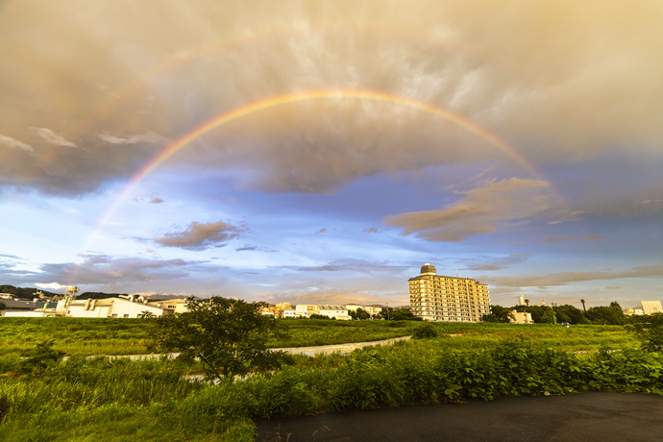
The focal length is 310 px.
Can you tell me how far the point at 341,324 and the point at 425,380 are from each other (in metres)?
67.1

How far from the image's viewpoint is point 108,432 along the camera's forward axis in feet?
18.6

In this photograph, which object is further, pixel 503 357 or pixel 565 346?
pixel 565 346

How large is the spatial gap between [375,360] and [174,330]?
272 inches

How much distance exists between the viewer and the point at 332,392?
7.97 m

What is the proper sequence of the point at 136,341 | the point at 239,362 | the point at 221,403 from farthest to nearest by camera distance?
the point at 136,341 → the point at 239,362 → the point at 221,403

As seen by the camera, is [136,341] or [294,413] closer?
[294,413]

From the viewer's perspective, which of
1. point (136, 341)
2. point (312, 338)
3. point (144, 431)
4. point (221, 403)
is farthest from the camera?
point (312, 338)

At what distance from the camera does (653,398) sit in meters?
9.66

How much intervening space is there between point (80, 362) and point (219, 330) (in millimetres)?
6213

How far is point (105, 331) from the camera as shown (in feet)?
132

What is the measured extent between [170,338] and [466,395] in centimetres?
910

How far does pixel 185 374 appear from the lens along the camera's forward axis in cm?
1338

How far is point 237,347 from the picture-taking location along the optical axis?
9258mm

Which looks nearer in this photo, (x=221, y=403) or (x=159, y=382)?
(x=221, y=403)

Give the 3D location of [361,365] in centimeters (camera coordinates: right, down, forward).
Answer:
(97, 463, 985)

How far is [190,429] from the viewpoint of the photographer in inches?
235

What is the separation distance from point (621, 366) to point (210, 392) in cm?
1423

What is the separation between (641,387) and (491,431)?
826 cm

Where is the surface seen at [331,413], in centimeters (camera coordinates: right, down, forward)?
(1, 478, 764)

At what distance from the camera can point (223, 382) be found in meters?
8.16

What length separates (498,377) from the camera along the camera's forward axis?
9.73m

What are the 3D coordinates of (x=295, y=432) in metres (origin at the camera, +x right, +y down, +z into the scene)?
(-0.75, 4.38, 6.37)
